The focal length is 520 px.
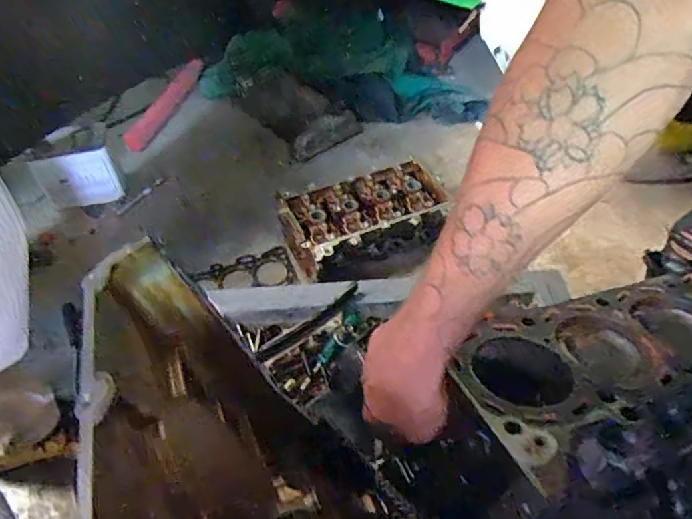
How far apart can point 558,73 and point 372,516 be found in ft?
1.314

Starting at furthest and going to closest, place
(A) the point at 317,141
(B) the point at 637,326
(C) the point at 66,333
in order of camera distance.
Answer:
1. (A) the point at 317,141
2. (C) the point at 66,333
3. (B) the point at 637,326

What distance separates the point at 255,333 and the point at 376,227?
1.163ft

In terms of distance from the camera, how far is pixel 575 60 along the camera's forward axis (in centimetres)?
24.1

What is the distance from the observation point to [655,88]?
0.246 m

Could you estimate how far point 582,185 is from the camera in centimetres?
27.2

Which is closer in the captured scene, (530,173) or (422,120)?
(530,173)

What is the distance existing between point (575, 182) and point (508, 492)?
0.311 meters

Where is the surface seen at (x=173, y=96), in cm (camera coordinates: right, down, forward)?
(-49.2, -46.5, 147.0)

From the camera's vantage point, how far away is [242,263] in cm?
112.8

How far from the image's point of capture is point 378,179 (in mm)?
1161

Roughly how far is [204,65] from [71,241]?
2.184ft

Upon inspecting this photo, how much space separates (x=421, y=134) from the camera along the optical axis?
4.737 feet

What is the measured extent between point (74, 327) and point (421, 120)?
1.033 m

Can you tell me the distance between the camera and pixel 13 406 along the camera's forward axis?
28.58 inches

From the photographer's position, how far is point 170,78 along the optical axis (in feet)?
4.744

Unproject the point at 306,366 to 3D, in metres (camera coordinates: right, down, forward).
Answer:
(-0.062, 0.166, 0.805)

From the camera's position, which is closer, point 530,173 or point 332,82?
point 530,173

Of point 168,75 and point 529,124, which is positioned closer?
point 529,124

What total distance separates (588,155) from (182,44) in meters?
1.361

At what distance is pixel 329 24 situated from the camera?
150.7 centimetres

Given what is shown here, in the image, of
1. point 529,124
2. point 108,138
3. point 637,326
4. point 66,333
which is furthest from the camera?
point 108,138

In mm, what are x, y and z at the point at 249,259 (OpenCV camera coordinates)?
(-213, -1, 1135)
